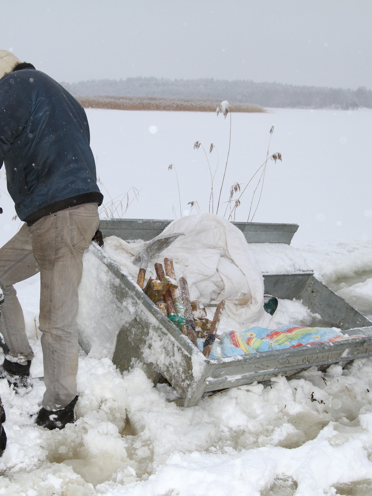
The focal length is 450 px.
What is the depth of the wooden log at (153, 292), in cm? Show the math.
Endpoints: (160, 280), (149, 298)
Actual size ≈ 14.6 cm
Size in the image = √((160 − 149)² + (298 − 280)²) = 21 px
Depth = focal length × actual size ÷ size in the image = 450 × 14.6 ÷ 21 = 312.9 cm
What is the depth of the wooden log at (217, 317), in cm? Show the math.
Endpoints: (222, 300), (212, 333)
Actual size ≈ 25.7 cm
Size in the image = √((222 − 212)² + (333 − 300)²) = 34 px
Depth = focal length × actual size ÷ size in the image = 450 × 25.7 ÷ 34 = 340.1 cm
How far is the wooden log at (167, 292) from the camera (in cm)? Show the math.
Endpoints: (157, 263), (171, 314)
Actual size ≈ 37.8 cm
Size in the image = √((171 − 157)² + (314 − 263)²) = 53 px
Depth = focal length × actual size ÷ size in the image = 450 × 37.8 ÷ 53 = 320.9 cm
